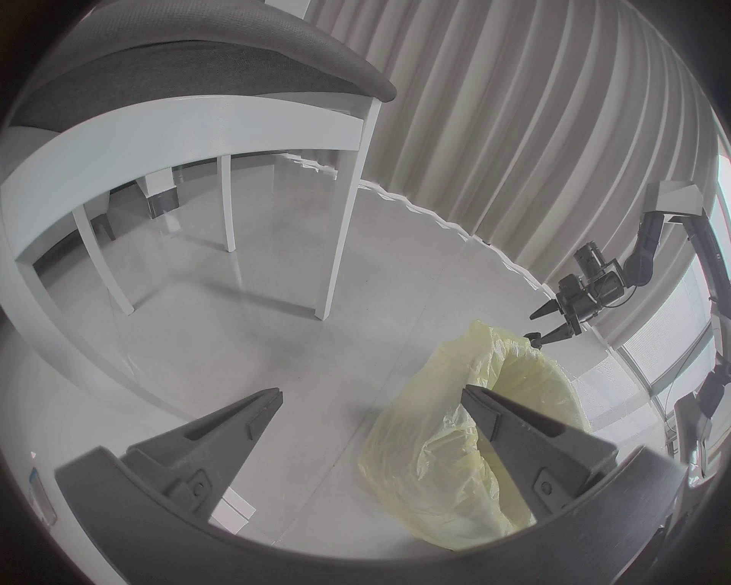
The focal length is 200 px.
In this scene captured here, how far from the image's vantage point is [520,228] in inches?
40.46

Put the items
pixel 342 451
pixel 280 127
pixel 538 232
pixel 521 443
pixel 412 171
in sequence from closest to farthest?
pixel 521 443 → pixel 280 127 → pixel 342 451 → pixel 538 232 → pixel 412 171

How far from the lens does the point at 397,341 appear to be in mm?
476

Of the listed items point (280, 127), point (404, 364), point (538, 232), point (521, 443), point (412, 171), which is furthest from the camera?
point (412, 171)

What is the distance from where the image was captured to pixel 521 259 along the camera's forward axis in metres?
1.075

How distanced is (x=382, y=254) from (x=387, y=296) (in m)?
0.220

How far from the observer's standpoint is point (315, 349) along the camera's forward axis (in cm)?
40.3

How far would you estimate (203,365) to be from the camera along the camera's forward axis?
30.3 centimetres

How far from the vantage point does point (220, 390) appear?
0.285 m

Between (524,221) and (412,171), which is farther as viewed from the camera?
(412,171)

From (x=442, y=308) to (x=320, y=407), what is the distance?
1.538 ft

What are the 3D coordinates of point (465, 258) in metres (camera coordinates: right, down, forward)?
(0.511, -0.181, 0.939)

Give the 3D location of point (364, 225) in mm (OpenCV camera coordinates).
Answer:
(-8, -313, 871)

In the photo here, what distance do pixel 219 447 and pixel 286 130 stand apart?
7.58 inches

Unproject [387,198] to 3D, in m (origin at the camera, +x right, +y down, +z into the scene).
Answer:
(0.148, -0.663, 1.279)

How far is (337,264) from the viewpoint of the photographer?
364mm

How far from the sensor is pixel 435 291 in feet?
2.186

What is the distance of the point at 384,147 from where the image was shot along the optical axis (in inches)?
46.52

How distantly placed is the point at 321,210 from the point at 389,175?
2.223 feet

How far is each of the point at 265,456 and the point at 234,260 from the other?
1.651 feet

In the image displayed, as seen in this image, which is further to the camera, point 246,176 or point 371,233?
point 246,176

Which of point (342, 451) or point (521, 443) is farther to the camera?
point (342, 451)

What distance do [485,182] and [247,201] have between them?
1314 millimetres
